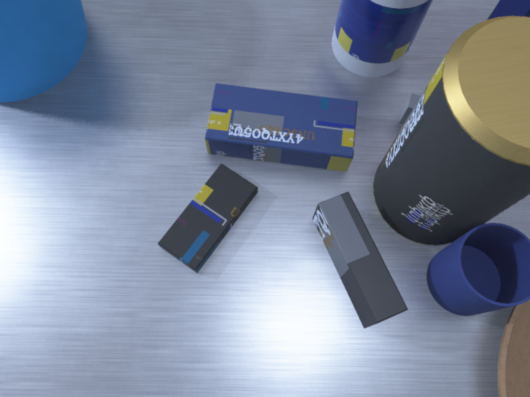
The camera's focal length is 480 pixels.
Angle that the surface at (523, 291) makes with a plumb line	0 deg
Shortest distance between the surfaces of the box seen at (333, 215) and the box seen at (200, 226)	1.4 in
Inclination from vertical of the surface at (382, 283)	90 deg
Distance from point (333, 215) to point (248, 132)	2.8 in
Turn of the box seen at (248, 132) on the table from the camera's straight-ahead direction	86 deg
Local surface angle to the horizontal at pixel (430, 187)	90 deg
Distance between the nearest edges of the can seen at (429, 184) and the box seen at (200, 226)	2.7 in
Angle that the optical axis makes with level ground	70 deg
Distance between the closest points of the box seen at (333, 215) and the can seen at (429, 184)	0.8 in
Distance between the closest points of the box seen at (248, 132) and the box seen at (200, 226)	0.3 in
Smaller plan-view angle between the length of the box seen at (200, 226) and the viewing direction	31 deg
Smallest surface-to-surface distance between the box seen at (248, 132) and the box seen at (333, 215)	0.9 in
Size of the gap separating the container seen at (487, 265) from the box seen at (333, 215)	1.0 in
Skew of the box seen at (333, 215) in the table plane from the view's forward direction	26 deg
